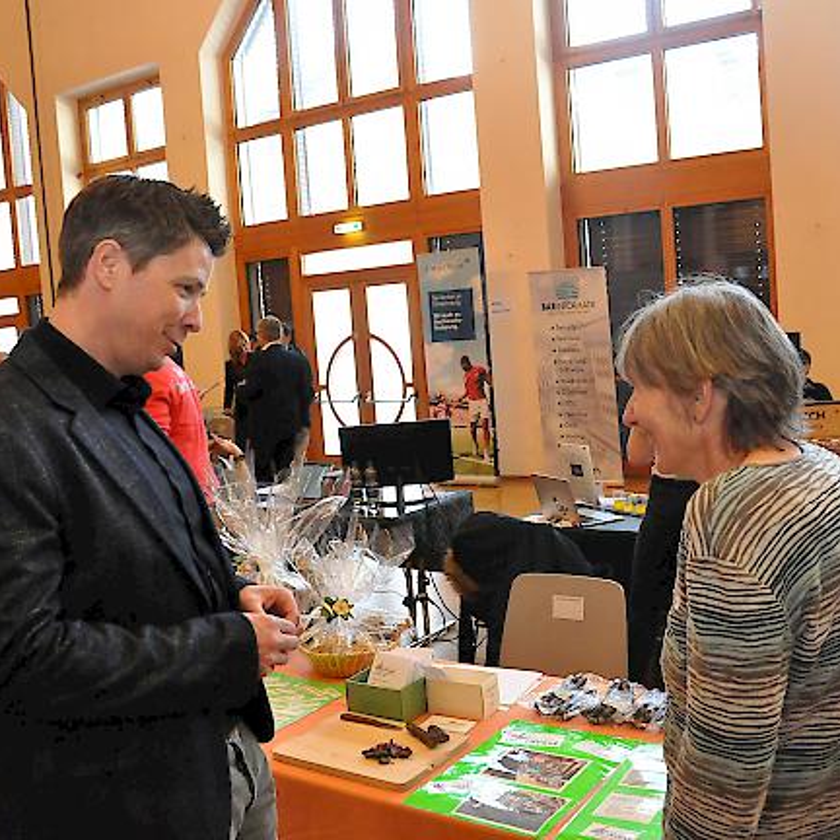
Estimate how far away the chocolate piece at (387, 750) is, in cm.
191.3
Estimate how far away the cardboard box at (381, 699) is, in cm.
211.5
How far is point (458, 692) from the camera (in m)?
2.121
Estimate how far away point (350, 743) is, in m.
1.942
